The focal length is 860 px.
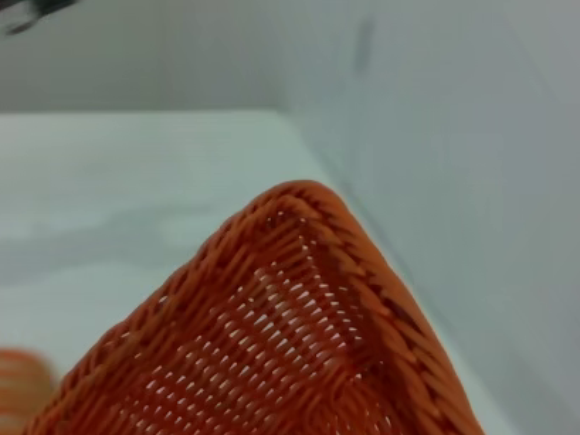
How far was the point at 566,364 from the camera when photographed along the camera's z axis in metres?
0.51

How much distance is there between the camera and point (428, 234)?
0.66m

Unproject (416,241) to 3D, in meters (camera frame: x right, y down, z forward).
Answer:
(0.101, 0.019, 0.684)

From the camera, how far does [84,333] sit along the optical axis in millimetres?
606

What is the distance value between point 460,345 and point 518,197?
5.14 inches

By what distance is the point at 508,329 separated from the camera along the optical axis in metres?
0.56

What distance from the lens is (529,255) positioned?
541 millimetres

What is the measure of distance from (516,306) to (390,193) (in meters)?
0.20

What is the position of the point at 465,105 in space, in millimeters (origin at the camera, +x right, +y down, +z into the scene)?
(125, -79, 609)

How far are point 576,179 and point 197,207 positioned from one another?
366 mm

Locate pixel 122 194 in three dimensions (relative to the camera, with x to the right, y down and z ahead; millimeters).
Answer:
(-148, -20, 772)

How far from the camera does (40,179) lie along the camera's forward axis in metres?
0.78

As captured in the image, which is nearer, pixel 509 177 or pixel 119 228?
pixel 509 177

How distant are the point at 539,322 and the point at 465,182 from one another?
4.88 inches

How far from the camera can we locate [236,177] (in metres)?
0.82

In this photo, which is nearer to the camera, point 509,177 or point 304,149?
point 509,177

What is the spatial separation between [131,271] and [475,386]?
27.7cm

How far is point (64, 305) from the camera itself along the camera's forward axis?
2.069ft

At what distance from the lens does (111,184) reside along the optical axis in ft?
2.57

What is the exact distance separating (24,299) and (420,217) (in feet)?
0.99

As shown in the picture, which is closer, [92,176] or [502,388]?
[502,388]
